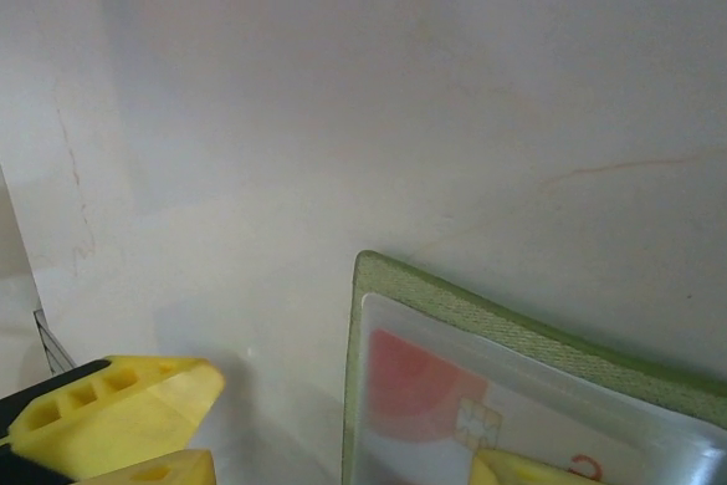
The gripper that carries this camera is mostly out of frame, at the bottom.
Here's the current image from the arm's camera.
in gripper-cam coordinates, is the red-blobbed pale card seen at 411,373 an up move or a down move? up
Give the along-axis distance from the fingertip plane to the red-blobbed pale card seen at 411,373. 1.7 cm
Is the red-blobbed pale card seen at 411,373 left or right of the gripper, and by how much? 1.5 cm to the right
